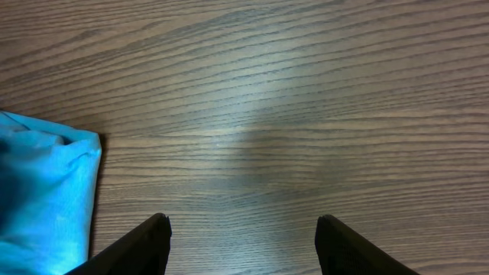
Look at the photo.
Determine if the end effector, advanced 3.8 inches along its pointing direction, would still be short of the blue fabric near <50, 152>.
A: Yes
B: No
A

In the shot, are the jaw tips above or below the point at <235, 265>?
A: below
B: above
B

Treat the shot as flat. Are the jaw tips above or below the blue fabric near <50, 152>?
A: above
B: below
B

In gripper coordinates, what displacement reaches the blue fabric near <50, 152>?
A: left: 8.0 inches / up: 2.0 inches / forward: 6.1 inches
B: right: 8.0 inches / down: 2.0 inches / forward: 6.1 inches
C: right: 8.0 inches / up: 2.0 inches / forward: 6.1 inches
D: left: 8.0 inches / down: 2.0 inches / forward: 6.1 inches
D

